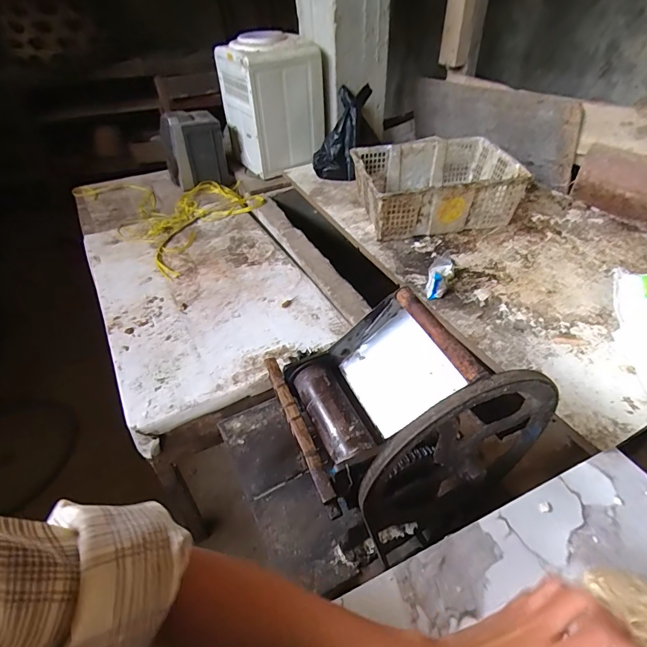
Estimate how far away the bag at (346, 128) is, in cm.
150.1
